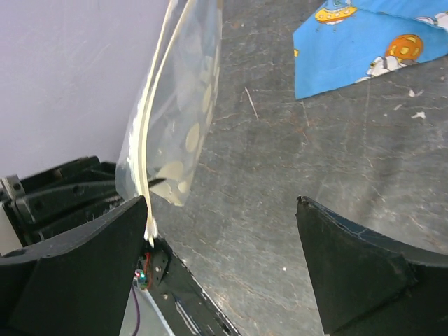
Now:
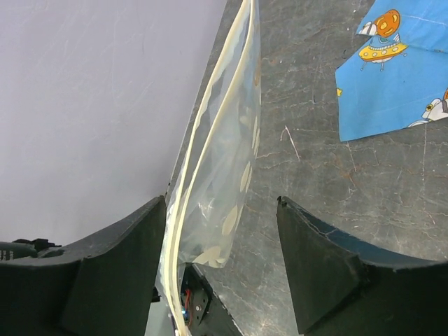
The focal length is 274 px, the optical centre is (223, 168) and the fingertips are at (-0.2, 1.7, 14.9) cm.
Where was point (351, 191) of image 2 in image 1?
[303, 144]
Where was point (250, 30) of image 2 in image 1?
out of view
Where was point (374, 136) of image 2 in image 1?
[325, 93]
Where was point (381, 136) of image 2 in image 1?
[332, 92]
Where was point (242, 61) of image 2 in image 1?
out of view
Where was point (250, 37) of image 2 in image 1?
out of view
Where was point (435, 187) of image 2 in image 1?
[374, 135]
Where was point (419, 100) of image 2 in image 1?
[365, 58]
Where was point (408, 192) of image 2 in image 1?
[352, 142]
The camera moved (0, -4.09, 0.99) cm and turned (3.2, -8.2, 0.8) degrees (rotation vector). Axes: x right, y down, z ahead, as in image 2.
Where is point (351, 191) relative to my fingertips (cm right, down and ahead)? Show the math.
In image 1: (303, 144)
Lens distortion: small
Corrected for the turn = (303, 144) rotated by (-3.2, 8.2, -0.8) degrees = (347, 157)
Parallax in y = 157 - 191 = -34 px
Pixels from centre = 157 - 168 = -11 px
Depth = (focal length · move down - pixels from centre · move ahead) / parallax = (274 · (-4.09) - (-11) · 0.99) / (-34) = (-1120.66 - (-10.89)) / (-34) = -1109.77 / (-34) = 32.6 cm
Right of the camera = (x - centre x) · depth / focal length = (351 - 223) · 32.6 / 274 = 15.2 cm
Down from the camera = (y - centre y) · depth / focal length = (191 - 168) · 32.6 / 274 = 2.7 cm
Offset = (right, down, depth) - fingertips = (15.2, 2.7, 32.6) - (-0.2, 1.7, 14.9) = (15.4, 1.0, 17.7) cm
Between the fingers? no
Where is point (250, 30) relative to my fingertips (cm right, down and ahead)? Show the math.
In image 1: out of view, so can't triangulate
Depth by eye ≈ 16.0 cm
Right of the camera = (x - centre x) · depth / focal length = (250 - 223) · 16.0 / 274 = 1.6 cm
Down from the camera = (y - centre y) · depth / focal length = (30 - 168) · 16.0 / 274 = -8.1 cm
Offset = (right, down, depth) - fingertips = (1.6, -8.1, 16.0) - (-0.2, 1.7, 14.9) = (1.8, -9.8, 1.1) cm
Between the fingers? no
